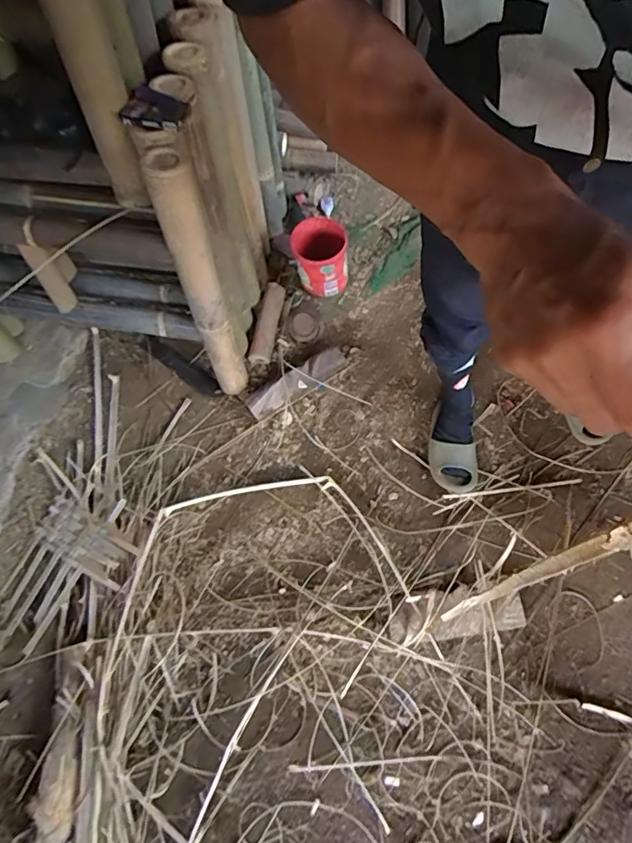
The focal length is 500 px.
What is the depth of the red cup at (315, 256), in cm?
132.3
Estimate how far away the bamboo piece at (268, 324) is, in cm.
133.2
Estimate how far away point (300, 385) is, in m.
1.250
